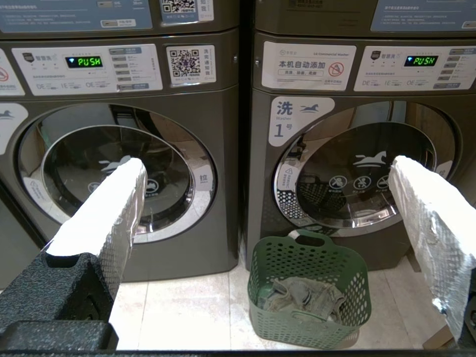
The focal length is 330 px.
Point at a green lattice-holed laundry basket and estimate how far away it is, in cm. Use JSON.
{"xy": [308, 258], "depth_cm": 116.5}
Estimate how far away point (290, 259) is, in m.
1.18
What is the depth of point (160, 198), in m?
1.00
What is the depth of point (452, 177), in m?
0.98
